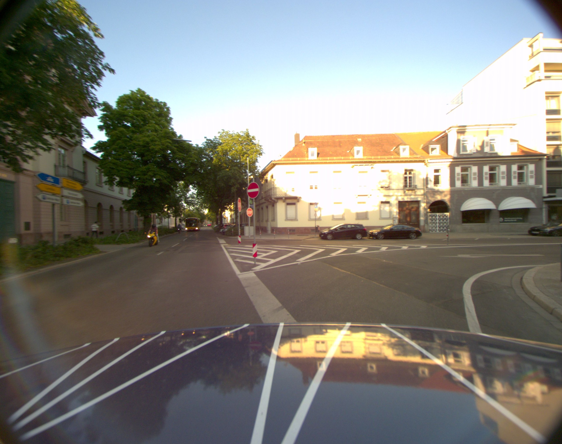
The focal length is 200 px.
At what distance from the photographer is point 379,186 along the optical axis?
73.7 feet

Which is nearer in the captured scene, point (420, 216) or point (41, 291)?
point (41, 291)

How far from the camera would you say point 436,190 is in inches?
873

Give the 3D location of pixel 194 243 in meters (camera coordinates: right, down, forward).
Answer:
(-7.57, 1.67, 16.97)

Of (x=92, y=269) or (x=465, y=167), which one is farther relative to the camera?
(x=465, y=167)

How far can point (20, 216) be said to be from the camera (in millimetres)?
13983

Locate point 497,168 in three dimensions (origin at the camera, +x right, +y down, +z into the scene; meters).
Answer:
(24.05, -6.25, 22.08)

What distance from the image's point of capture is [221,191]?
98.8 ft

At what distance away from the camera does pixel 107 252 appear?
12640mm

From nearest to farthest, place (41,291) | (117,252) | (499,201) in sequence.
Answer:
(41,291) → (117,252) → (499,201)

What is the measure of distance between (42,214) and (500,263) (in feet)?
93.0

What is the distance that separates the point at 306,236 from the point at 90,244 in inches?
676

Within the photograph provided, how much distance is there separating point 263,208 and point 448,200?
73.4 ft

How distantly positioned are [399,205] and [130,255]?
2492cm

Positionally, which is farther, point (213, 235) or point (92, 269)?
point (213, 235)

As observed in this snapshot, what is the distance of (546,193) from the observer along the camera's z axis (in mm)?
22139

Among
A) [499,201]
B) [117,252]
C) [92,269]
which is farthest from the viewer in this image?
[499,201]

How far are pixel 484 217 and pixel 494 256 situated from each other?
18.9 m

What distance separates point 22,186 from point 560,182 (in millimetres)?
50432

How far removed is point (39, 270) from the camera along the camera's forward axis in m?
7.70

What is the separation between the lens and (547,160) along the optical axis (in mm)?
22174

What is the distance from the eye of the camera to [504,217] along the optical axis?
72.6ft

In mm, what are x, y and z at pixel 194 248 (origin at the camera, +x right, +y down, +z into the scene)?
(-5998, 1680, 13507)
